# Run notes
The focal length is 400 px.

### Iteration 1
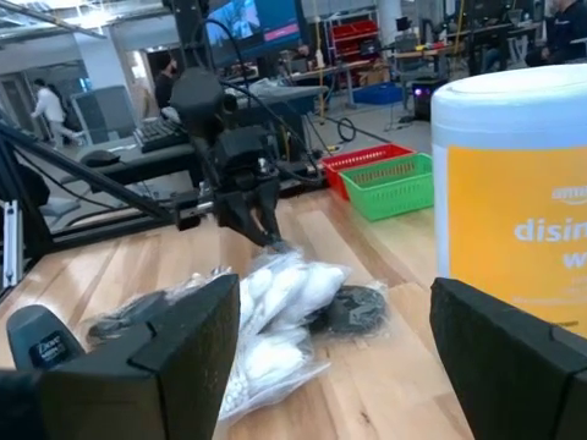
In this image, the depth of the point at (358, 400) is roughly 0.304 meters.
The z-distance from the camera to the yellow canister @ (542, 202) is 0.201 meters.

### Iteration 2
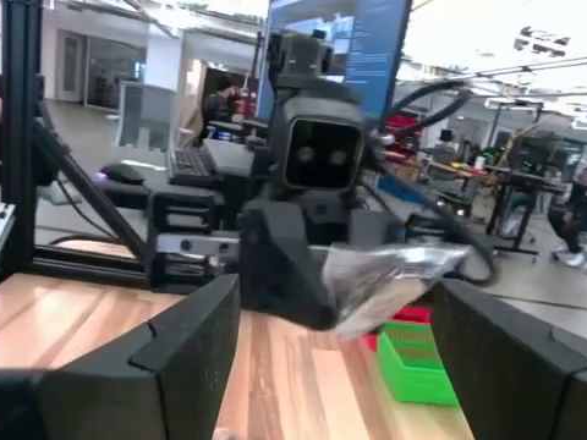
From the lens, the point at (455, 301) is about 0.089 meters away.
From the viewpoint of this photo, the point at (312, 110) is 0.229 meters away.
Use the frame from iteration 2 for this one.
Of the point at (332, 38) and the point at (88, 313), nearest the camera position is the point at (88, 313).
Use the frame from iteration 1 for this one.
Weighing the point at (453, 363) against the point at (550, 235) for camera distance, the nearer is the point at (453, 363).
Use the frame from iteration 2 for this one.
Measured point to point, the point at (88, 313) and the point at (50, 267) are 0.132 meters apart.
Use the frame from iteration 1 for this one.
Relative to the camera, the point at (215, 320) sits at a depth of 0.084 meters.
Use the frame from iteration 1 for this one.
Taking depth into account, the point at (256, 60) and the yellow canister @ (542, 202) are 1.118 meters apart.
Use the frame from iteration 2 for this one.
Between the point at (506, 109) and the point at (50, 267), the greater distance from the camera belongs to the point at (506, 109).
